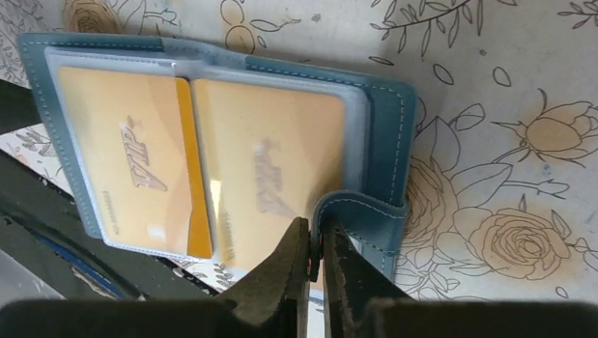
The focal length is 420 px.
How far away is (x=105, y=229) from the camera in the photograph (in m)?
0.197

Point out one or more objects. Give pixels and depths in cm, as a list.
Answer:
- card holder [215, 162]: 15.6 cm
- table [534, 53]: 10.3 cm

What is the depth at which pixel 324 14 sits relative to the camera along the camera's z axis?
0.127 metres

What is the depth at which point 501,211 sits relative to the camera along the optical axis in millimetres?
125

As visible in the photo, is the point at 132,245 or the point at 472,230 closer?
the point at 472,230

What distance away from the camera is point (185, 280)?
240mm

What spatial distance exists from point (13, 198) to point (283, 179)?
0.263m

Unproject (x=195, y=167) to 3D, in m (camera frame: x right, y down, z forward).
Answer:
(-0.039, 0.000, 0.161)

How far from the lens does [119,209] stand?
0.615 feet

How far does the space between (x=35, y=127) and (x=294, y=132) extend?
0.191 meters

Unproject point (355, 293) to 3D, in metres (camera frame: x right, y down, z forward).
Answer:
(0.011, 0.023, 0.078)

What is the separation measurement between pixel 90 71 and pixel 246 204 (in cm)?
7.4

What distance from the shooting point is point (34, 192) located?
289 mm

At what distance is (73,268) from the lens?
0.303 meters

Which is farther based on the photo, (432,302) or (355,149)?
(355,149)

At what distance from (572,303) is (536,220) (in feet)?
0.334

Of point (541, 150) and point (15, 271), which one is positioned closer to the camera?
point (541, 150)

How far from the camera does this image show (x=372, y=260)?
0.479 ft
